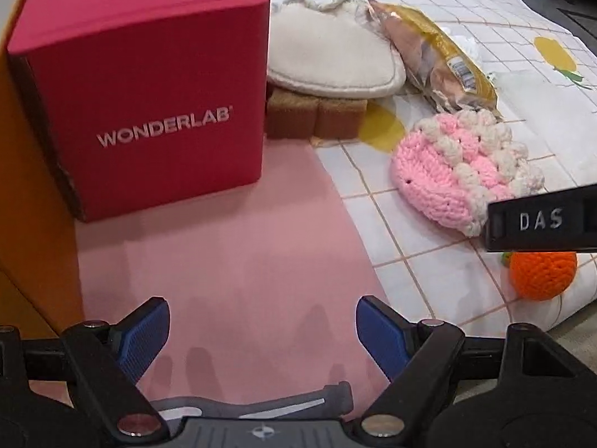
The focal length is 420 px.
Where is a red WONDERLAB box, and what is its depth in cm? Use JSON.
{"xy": [148, 84], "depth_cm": 17.9}
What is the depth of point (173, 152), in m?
0.215
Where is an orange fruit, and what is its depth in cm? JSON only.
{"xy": [544, 272], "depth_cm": 18.1}
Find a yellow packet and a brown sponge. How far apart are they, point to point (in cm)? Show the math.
Yellow packet: pixel (433, 55), depth ≈ 28.5 cm
Brown sponge: pixel (310, 114), depth ≈ 26.4 cm
Offset in the image plane ≈ 11.5 cm
Depth offset = 28.5 - 26.4 = 2.1 cm
Total distance = sqrt(offset in the image plane^2 + depth offset^2) = sqrt(11.5^2 + 2.1^2) = 11.7 cm
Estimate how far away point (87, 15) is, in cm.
16.3
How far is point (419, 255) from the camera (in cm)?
22.7
